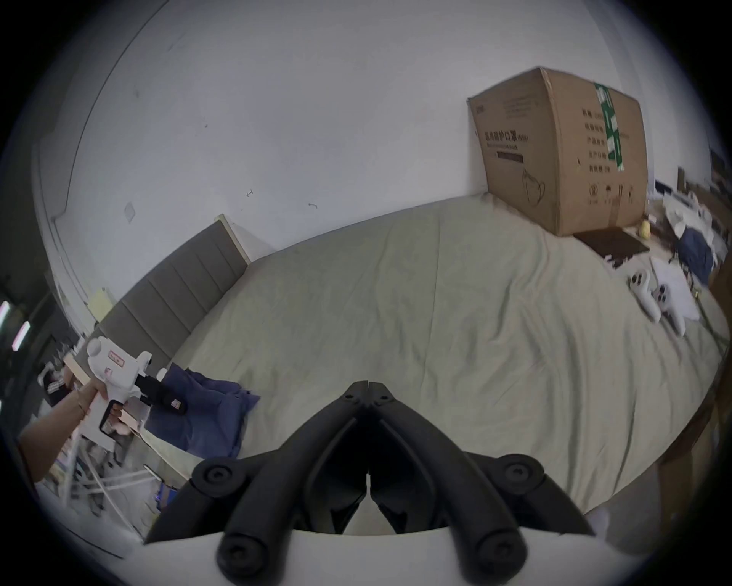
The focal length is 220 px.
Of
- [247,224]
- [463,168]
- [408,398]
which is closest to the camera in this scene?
[408,398]

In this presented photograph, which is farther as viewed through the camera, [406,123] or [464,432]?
[406,123]

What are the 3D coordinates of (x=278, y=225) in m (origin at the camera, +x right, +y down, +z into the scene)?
(-0.519, -0.401, 1.180)

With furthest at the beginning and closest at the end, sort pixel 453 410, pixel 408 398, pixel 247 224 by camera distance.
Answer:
pixel 247 224
pixel 408 398
pixel 453 410

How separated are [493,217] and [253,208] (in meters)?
1.235

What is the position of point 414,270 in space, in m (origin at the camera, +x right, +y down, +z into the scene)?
(0.127, -0.060, 0.559)

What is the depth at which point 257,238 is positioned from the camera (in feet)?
4.066

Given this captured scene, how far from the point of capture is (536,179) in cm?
48.2

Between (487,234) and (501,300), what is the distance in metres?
0.315

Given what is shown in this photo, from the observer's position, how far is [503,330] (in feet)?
1.057

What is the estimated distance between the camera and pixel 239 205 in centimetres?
110.3

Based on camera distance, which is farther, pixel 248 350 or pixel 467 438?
pixel 248 350

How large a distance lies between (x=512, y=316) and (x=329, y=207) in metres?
1.021

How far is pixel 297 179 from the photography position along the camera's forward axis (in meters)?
1.008

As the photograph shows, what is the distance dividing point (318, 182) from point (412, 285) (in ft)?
2.727

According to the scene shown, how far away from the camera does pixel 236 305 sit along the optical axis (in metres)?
0.811

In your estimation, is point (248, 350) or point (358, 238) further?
point (358, 238)

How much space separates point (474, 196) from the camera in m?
0.912

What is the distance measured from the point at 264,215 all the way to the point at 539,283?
1.318m

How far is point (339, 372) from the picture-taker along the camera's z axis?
1.247 feet

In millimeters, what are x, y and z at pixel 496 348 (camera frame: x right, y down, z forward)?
(211, 89, 303)

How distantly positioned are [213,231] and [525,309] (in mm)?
1443

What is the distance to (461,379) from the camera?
28.9cm
